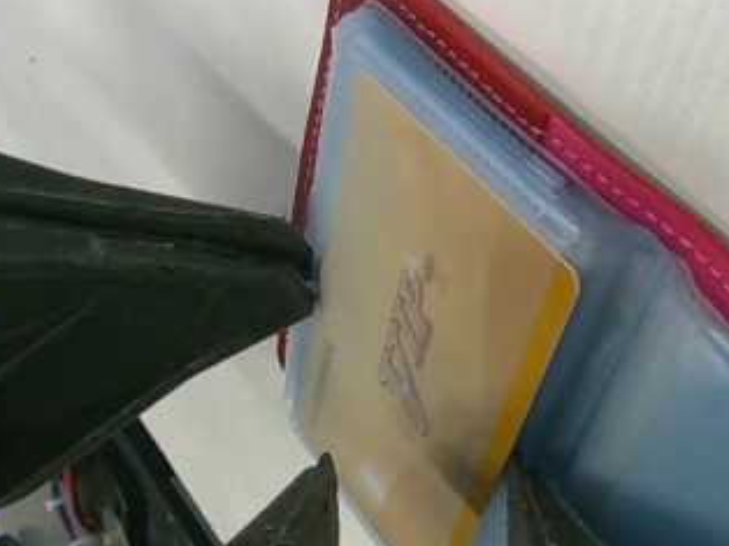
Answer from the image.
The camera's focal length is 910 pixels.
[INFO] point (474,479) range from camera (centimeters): 14.7
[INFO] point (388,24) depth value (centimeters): 15.2
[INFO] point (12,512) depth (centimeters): 75.8
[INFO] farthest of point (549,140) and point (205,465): point (205,465)
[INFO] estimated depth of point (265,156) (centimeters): 21.3
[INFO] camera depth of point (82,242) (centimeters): 16.0
